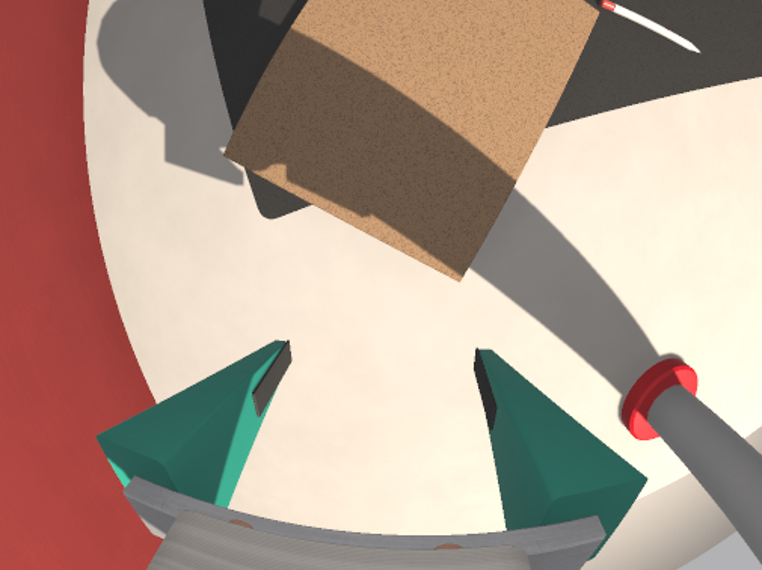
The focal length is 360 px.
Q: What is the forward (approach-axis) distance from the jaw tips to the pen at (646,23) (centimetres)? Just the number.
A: 14
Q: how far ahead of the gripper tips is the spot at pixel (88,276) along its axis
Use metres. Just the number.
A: 0.12
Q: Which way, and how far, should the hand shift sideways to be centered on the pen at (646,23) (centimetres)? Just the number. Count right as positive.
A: +21
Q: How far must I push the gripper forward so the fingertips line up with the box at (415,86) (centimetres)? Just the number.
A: 10
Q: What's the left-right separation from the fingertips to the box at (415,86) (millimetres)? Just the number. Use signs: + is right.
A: +12
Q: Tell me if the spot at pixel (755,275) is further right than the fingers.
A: yes
